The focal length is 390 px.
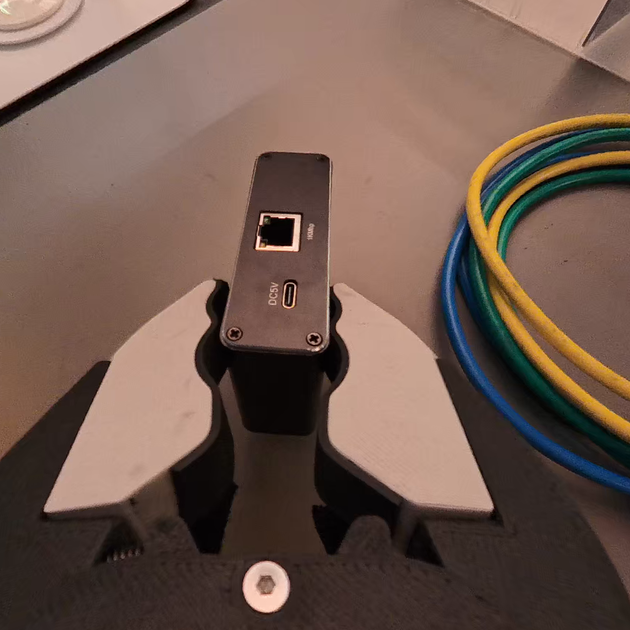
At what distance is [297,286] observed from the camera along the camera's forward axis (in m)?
0.109

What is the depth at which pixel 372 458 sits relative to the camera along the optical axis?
7.2 cm

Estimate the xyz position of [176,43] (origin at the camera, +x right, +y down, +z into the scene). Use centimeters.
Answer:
(-9.9, -19.1, 26.5)

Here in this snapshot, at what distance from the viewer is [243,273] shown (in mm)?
110

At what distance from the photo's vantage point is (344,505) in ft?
0.242

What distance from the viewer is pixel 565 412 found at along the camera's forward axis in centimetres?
15.4

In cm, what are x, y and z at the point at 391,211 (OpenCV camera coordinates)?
(3.8, -5.4, 20.8)

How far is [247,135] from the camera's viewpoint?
0.755 feet

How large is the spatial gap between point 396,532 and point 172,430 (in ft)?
0.143

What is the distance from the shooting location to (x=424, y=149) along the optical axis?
0.224m

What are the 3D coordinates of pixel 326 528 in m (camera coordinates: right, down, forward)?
(0.003, 0.080, 0.150)

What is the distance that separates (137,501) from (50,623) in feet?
0.061

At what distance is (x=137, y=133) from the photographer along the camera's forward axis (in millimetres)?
232

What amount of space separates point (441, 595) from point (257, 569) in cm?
2.4

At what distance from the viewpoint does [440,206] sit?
20.9 centimetres
